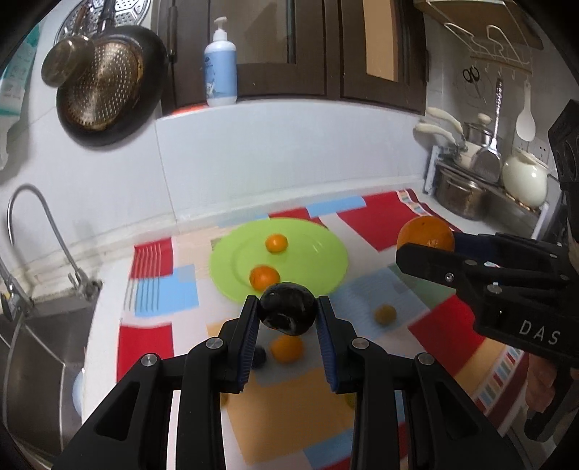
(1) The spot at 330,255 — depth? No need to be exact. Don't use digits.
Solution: thirty-five centimetres
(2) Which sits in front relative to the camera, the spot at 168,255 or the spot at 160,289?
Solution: the spot at 160,289
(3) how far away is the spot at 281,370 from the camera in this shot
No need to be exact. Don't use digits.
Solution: twenty-one centimetres
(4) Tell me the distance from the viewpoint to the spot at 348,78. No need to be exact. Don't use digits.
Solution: forty-one centimetres
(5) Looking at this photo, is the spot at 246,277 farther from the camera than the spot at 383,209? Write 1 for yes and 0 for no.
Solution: 0
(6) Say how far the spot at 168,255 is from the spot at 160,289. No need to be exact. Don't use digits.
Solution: eight centimetres
